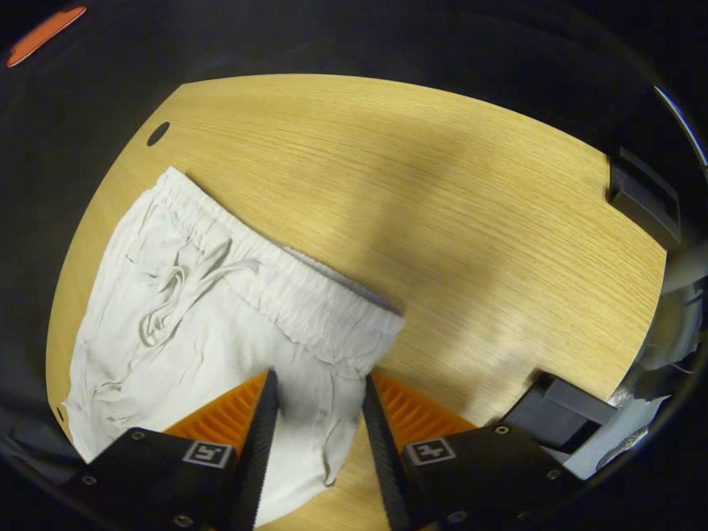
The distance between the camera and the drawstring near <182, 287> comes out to 18.6 centimeters.
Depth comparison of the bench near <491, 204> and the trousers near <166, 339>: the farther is the trousers.
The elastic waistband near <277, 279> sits 16.4 centimeters from the camera.
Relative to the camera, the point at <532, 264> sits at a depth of 13.5 centimeters.
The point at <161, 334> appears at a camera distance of 18.0 centimeters.
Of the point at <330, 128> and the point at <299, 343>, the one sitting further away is the point at <330, 128>.
